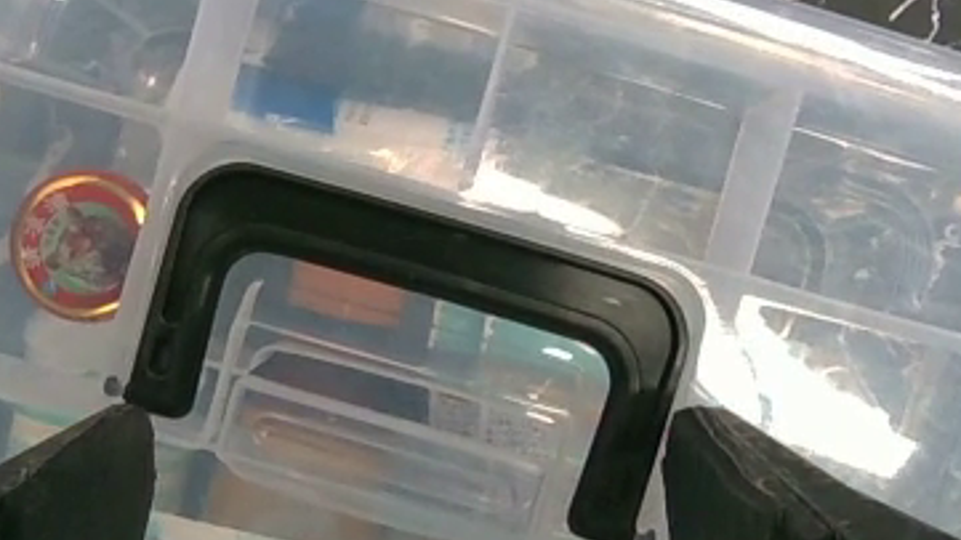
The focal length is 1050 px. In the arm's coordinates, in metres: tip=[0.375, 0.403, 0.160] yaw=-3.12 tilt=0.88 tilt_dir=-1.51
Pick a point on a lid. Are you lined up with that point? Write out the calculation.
Lid: pixel (448, 192)
Spot straight below the gripper: (411, 421)
Gap right in the picture ~ 0.006 m
Gap up in the picture ~ 0.034 m
Picture right, in the arm's axes = (cos(yaw), sin(yaw)) = (cos(-3.12), sin(-3.12)) = (-1.000, -0.022)
Picture up, in the arm's axes = (-sin(yaw), cos(yaw)) = (0.022, -1.000)
Move = gap right * picture right + gap up * picture up = 0.006 * (-1.000, -0.022) + 0.034 * (0.022, -1.000) = (-0.005, -0.034) m
New position = tip + move = (0.375, 0.403) + (-0.005, -0.034) = (0.370, 0.369) m
Length of the move = sqrt((-0.005)**2 + (-0.034)**2) = 0.034 m
Lined up (within 0.02 m)? 0.034 >= 0.02, so no
